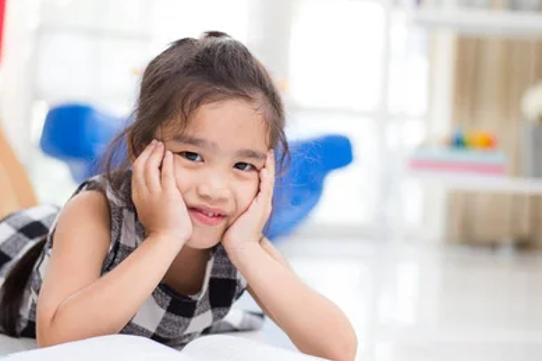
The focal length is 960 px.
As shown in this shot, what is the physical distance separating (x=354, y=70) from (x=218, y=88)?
10.8ft

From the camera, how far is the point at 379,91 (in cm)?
433

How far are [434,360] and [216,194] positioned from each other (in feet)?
1.42

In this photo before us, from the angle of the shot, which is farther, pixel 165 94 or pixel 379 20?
pixel 379 20

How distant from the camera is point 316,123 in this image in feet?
13.8

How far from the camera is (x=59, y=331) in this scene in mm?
1011

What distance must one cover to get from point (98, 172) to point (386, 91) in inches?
113

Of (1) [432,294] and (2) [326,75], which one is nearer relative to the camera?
(1) [432,294]

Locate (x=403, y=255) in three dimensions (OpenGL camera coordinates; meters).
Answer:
(0.47, -0.27, -3.39)

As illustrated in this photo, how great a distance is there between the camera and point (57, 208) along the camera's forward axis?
5.22 feet

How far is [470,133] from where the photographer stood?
3965 mm

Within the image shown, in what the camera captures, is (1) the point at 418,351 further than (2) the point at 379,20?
No

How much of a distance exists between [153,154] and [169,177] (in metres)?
0.03

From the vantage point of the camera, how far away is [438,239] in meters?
4.23

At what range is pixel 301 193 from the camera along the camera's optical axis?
2.37m

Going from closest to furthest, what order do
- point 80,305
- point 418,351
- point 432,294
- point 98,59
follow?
point 80,305 → point 418,351 → point 432,294 → point 98,59

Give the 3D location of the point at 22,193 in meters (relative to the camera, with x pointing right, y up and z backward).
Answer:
(-0.58, -0.03, -2.24)

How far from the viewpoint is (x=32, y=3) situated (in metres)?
3.85

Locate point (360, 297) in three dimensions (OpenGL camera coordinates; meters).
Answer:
(0.19, -0.25, -2.03)

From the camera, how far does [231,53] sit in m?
1.10

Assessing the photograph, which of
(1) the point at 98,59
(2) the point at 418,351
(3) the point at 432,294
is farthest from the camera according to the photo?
(1) the point at 98,59

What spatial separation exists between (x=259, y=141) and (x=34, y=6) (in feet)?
9.86

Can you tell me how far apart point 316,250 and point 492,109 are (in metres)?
1.13
